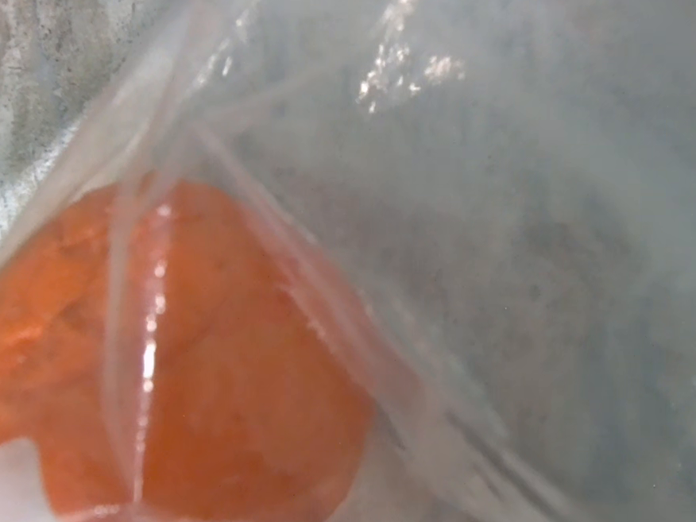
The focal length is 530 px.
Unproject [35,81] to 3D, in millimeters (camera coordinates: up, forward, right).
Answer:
(48, 152, -89)

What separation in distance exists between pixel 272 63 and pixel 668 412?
107 mm

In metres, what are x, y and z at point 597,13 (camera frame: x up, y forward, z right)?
(0.043, 0.101, 0.047)

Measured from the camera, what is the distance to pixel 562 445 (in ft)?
0.353

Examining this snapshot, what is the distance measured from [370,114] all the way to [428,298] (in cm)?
3.9

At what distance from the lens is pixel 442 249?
0.113m

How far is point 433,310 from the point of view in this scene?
11.5cm

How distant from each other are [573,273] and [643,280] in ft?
0.040

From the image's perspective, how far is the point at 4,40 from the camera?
0.509 feet

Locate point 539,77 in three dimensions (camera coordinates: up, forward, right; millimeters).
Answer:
(33, 105, 37)

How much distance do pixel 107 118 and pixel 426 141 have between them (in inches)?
3.42

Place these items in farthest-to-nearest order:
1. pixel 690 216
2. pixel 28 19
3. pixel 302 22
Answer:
pixel 28 19, pixel 302 22, pixel 690 216

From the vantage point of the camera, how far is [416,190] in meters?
0.114

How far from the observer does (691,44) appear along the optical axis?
3.76 inches

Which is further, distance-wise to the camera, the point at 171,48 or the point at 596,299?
the point at 171,48

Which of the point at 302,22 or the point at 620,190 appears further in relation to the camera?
the point at 302,22

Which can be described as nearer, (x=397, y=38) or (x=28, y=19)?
(x=397, y=38)

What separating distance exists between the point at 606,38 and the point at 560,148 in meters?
0.020

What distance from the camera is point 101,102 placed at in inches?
5.65

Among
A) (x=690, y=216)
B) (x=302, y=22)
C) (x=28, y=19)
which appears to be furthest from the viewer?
(x=28, y=19)

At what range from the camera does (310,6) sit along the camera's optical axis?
121 mm

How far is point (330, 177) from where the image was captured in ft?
0.396
